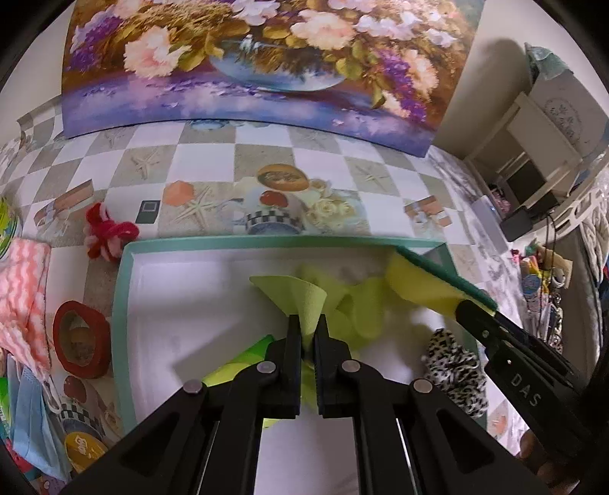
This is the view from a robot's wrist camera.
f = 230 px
Is the flower painting at (247,65) set back farther from the camera than the lime-green cloth at (301,297)? (Y/N)

Y.

Is the teal-rimmed white tray at (126,305) set back farther from the camera than the point at (434,162)? (Y/N)

N.

Is the point at (185,98) set back farther from the camera than the point at (316,118)? (Y/N)

N.

Is the point at (340,91) set back farther from the camera than the point at (235,82)? (Y/N)

Y.

Checking: how far is the point at (185,98) from the flower painting at (247,65)? A rough figure will do. Spell it out.

Eight centimetres.

What's the z-distance of the point at (333,104) from the camera? A rough figure will do. Spell it out.

Twenty-six centimetres.

Estimate depth: the point at (275,95). A rough figure will do. Spell it out.

Twenty-three centimetres.

